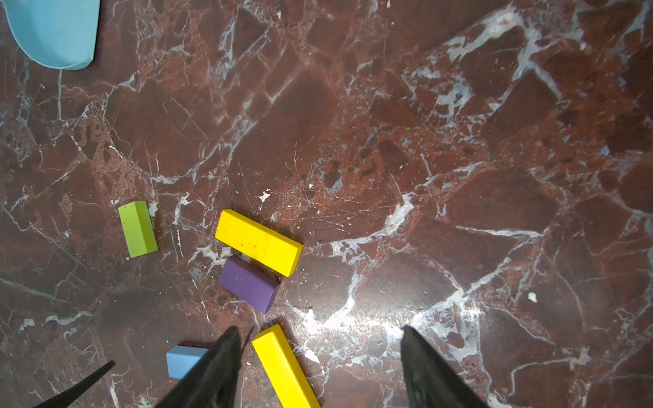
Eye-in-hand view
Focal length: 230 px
Depth-wise, which is further back, the purple block located at (243, 279) or the light blue dustpan? Reply in plain English.
Answer: The farther one is the light blue dustpan.
check: width of the purple block located at (243, 279) < 2 inches?
Answer: Yes
